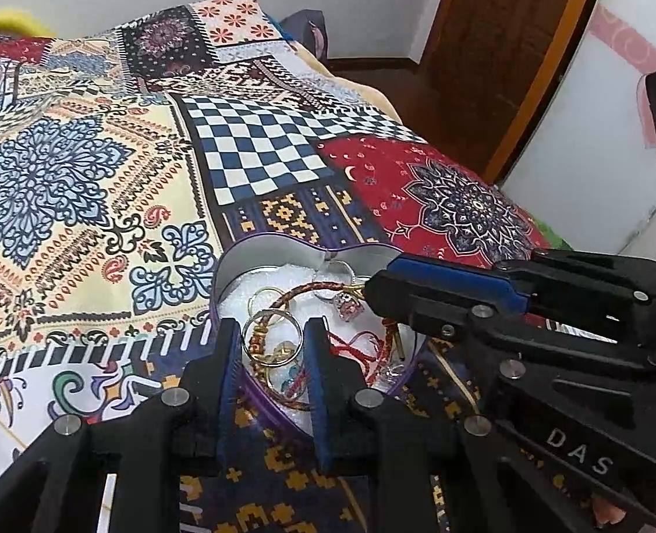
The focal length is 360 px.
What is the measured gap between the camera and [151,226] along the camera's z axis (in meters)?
0.18

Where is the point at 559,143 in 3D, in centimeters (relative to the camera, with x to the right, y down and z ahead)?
(75.1, -36.2, 91.2)

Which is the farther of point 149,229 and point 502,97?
point 502,97

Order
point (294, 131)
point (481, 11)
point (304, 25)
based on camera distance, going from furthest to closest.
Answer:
point (481, 11)
point (304, 25)
point (294, 131)

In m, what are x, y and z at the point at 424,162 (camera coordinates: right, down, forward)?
(0.082, -0.085, 0.282)

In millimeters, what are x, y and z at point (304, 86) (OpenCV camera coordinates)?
(-27, -242, 439)

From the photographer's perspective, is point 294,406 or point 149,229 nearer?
point 294,406

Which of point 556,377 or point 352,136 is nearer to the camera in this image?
point 556,377

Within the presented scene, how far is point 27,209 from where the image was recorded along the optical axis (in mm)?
157

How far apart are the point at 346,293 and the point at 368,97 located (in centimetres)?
39.1

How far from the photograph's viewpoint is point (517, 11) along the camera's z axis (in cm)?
121.0

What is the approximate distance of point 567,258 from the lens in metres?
0.13

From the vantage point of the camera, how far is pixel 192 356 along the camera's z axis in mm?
157

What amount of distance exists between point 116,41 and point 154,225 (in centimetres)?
54.8

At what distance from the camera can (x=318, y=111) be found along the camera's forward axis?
372 mm

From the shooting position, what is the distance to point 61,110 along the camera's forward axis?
0.20 metres

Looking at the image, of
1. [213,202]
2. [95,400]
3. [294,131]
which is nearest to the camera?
[95,400]

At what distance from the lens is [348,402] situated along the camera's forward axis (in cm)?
8.3

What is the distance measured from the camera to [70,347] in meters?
0.13

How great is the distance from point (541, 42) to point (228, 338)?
183.1cm

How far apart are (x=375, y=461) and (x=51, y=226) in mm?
196

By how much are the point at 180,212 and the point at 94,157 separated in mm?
74

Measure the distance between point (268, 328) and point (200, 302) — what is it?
0.05 metres
